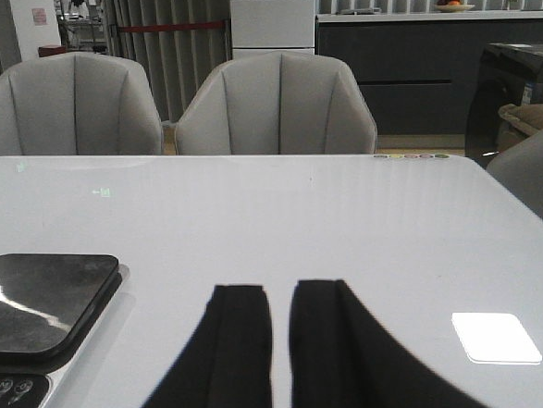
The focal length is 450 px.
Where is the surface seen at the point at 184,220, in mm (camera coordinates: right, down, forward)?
(-118, 23, 620)

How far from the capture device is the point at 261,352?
9.1 centimetres

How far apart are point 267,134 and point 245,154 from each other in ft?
0.247

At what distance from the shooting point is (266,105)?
114.6 centimetres

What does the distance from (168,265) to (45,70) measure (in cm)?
87.5

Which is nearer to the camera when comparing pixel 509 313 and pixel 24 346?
pixel 24 346

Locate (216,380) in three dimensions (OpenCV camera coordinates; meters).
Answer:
(-0.010, 0.031, 0.081)

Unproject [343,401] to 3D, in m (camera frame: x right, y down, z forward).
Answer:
(0.013, 0.035, 0.083)

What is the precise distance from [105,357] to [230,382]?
0.340 meters

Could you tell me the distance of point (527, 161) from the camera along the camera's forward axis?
0.725 m

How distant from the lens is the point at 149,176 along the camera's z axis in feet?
2.569

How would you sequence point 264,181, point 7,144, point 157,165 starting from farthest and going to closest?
1. point 7,144
2. point 157,165
3. point 264,181

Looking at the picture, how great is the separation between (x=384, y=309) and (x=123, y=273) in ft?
0.886

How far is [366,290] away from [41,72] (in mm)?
1042

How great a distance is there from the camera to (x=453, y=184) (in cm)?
72.1

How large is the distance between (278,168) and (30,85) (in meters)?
0.732

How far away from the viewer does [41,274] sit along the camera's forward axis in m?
0.433

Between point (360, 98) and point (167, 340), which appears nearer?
point (167, 340)

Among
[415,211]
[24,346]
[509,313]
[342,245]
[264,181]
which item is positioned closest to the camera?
[24,346]

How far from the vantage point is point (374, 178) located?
0.754m

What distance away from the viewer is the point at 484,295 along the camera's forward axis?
453mm

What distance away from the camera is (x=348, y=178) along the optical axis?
2.484 feet

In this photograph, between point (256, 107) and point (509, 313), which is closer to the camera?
point (509, 313)
